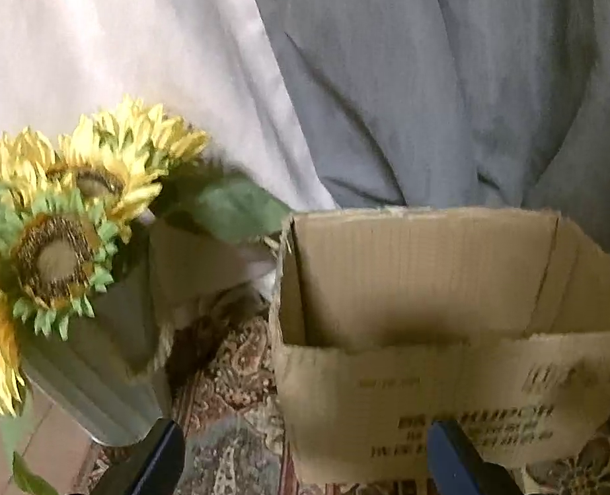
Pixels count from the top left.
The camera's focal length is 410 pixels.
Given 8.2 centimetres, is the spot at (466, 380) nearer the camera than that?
No
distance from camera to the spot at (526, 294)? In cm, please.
It's about 33.6 centimetres away.
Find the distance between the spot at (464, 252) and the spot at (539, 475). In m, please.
I'd say 0.194 metres.
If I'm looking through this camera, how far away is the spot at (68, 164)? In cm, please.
Depth: 23.6 centimetres.
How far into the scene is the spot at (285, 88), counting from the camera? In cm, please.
37.4 centimetres from the camera.
